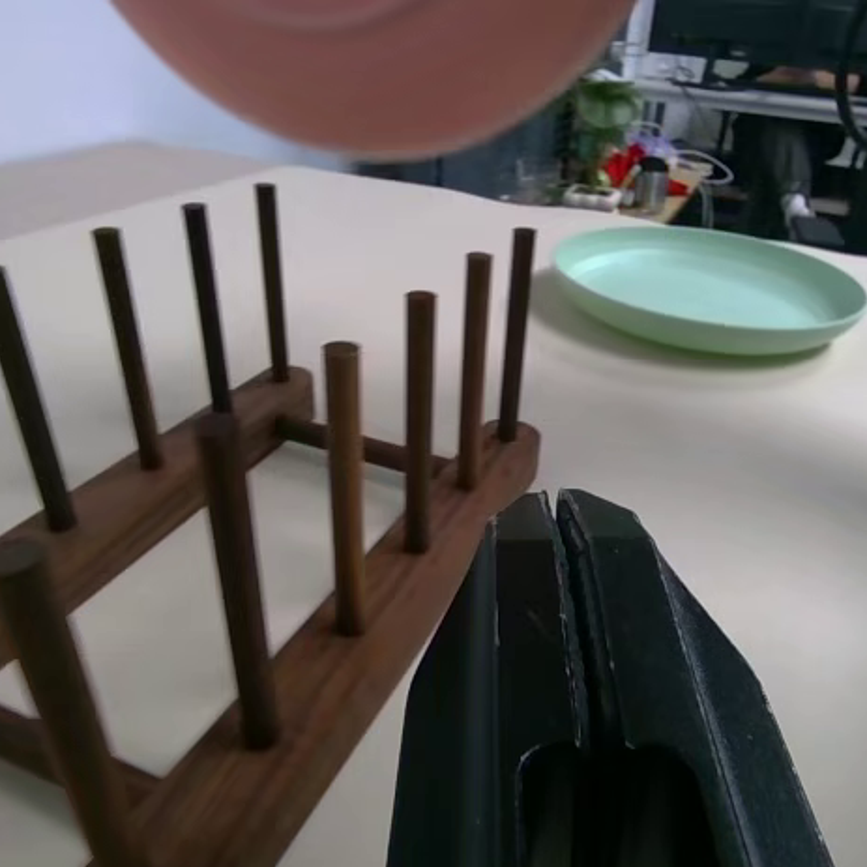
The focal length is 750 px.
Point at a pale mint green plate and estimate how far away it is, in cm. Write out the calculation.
Pixel: (691, 289)
Edge pixels: (554, 267), (861, 314)
Apparent size = sqrt((861 - 554)**2 + (314 - 267)**2) = 311 px
Actual size ~ 18.9 cm
Depth = focal length * actual size / apparent size = 750 * 18.9 / 311 = 45.6 cm
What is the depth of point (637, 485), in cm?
28.5
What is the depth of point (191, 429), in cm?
27.0
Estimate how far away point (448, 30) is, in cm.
18.4
